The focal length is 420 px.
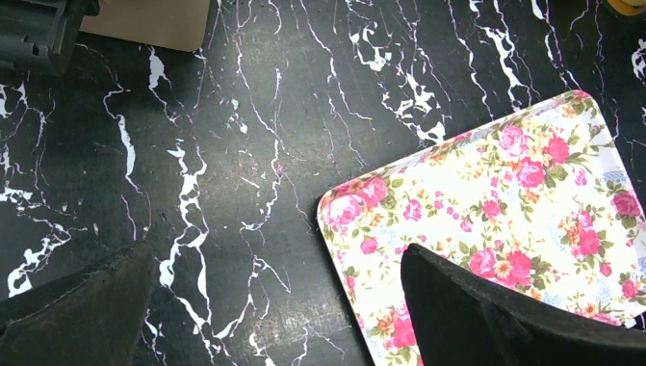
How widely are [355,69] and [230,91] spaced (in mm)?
113

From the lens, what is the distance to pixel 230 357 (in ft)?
1.036

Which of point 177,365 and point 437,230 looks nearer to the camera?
point 177,365

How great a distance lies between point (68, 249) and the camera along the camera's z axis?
294 millimetres

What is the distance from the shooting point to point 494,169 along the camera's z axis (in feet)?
1.301

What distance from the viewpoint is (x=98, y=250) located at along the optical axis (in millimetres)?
299

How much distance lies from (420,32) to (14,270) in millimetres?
392

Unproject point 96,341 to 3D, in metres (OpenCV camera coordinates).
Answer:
(-0.056, 0.039, 0.097)

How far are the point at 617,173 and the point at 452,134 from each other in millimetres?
167

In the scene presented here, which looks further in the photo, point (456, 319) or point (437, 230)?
point (437, 230)

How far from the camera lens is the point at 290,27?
36.5 centimetres

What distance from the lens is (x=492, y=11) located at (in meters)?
0.422

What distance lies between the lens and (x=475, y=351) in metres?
0.096

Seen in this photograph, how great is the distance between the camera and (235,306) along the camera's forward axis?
322mm

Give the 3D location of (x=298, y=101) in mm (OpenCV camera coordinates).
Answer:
(-21, -69, 358)

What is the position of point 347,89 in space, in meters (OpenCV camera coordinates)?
(0.020, -0.082, 0.371)

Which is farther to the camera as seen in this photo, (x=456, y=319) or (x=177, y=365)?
(x=177, y=365)

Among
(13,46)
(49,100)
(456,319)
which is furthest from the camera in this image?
(49,100)

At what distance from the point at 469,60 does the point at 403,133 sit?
0.329ft

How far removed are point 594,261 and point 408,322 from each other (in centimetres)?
19.7

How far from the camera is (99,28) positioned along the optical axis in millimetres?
298

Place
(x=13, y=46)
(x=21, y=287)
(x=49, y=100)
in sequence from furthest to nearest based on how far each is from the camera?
(x=49, y=100) > (x=21, y=287) > (x=13, y=46)

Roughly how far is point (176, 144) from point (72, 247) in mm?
111
